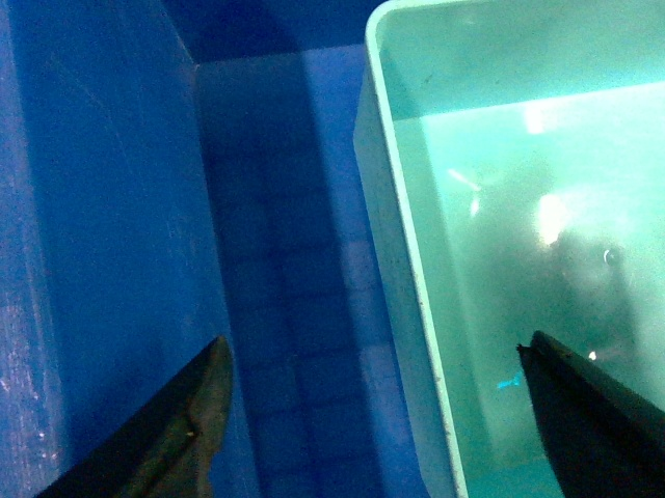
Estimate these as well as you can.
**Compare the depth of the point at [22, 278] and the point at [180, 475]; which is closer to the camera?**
the point at [180, 475]

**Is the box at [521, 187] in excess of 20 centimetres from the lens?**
yes

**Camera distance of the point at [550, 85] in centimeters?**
26.4 centimetres

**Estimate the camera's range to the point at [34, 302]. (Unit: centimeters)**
9.5 centimetres

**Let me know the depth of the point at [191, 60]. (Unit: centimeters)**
27.2 centimetres

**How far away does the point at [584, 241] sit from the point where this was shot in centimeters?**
26.2 centimetres

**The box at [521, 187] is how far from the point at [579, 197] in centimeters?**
3.9 centimetres

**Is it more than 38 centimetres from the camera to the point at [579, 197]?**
no

